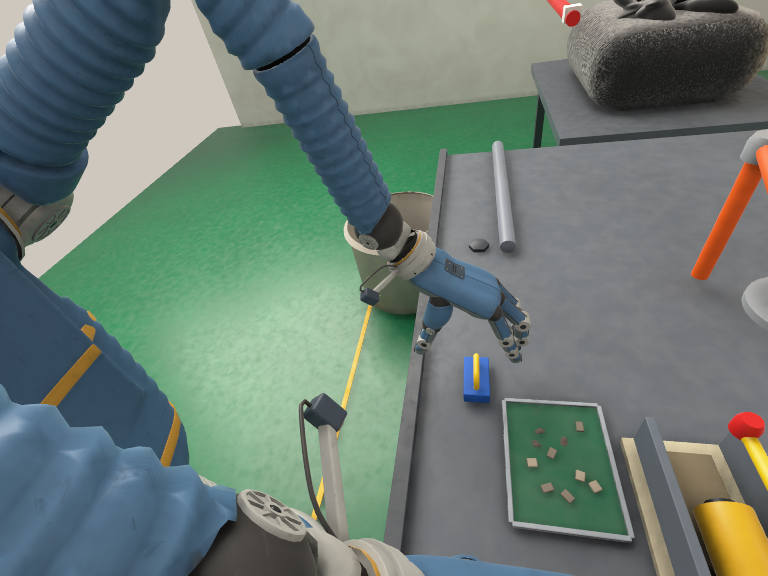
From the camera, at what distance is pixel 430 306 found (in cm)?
67.5

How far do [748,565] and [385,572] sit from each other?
0.555m

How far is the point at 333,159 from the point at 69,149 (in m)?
0.330

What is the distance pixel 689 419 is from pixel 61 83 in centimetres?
104.6

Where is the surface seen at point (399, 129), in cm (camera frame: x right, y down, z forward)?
(17.2, -175.9, 430.7)

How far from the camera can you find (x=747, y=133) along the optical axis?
1.393 meters

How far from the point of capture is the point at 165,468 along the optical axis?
0.160 metres

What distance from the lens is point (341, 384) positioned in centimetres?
194.1

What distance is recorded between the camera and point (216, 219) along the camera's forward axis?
3440 millimetres

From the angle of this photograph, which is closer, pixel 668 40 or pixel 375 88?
pixel 668 40

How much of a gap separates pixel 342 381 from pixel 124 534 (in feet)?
6.160

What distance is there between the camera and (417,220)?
7.847 feet

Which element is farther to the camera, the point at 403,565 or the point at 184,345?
the point at 184,345

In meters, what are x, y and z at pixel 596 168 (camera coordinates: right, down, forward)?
(0.757, -0.426, 1.383)

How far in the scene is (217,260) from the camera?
295.1cm

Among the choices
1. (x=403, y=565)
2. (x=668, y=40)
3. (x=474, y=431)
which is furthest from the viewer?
(x=668, y=40)

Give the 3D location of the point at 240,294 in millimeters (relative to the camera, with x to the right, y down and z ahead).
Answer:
(-962, 44, 2602)

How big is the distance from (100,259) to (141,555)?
153.12 inches

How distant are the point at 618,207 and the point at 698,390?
25.52 inches

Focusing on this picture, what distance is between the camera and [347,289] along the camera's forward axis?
2464 mm

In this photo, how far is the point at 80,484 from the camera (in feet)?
0.402

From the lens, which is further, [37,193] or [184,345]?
[184,345]

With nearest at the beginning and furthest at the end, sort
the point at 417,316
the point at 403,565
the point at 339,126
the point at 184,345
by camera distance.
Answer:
the point at 403,565, the point at 339,126, the point at 417,316, the point at 184,345
